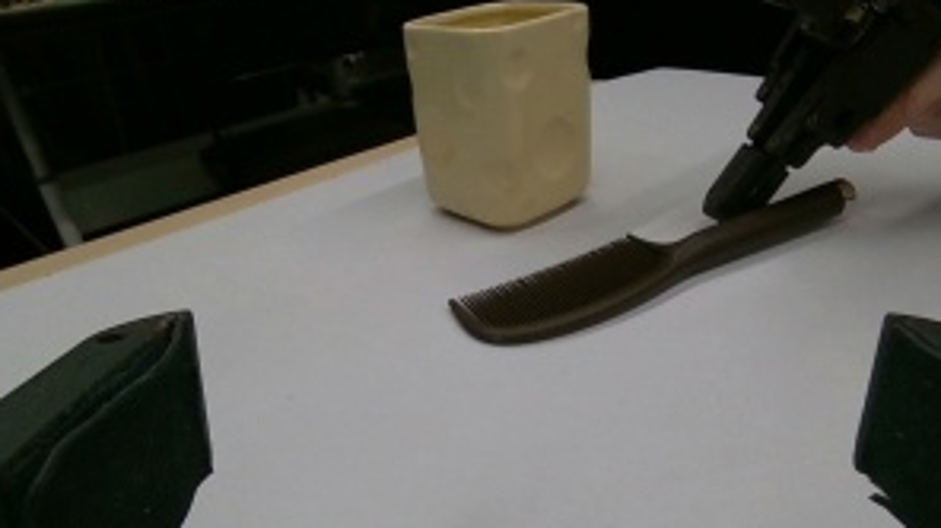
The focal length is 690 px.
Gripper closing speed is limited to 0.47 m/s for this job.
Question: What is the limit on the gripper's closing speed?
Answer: The gripper's closing speed is limited to 0.47 m/s.

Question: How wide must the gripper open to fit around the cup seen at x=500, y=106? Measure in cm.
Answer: Roughly 9.9 centimeters

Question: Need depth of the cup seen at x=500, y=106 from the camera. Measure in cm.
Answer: Roughly 35.8 centimeters

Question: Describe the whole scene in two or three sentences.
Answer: A white table with a tan edge holds a dark brown comb with a handle and a pale yellow, square-sided container. A black mechanical device reaches in from the upper right near the comb's handle, with part of a hand visible behind it. Dark gripper fingers show at the lower left and right, and the background is mostly dark.

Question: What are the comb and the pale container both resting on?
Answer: A white tabletop

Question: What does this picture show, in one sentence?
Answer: A dark comb and a cream-coloured, dimpled container sit on a white tabletop, with dark gripper parts in view.

